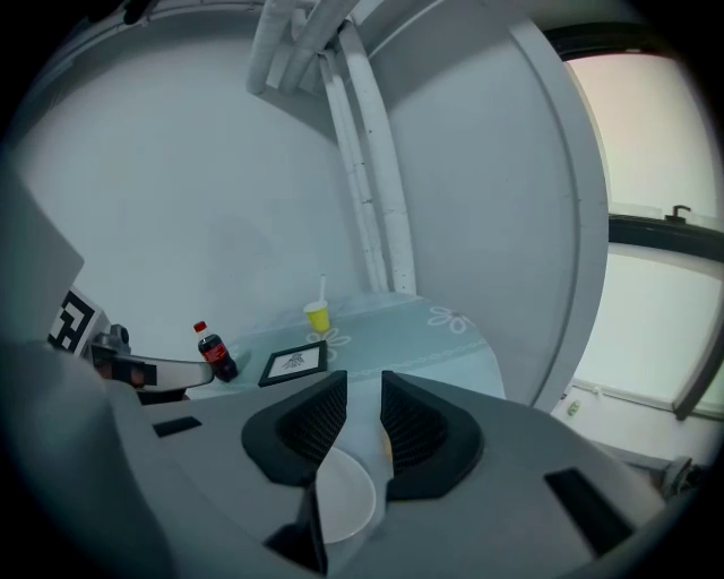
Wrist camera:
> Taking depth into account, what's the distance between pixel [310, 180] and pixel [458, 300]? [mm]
962 millimetres
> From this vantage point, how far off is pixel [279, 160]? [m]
0.708 metres
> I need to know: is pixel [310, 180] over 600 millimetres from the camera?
Yep
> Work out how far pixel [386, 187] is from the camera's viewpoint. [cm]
53.0 centimetres
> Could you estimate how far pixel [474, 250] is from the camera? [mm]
562 millimetres
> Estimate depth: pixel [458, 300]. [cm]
68.6 centimetres
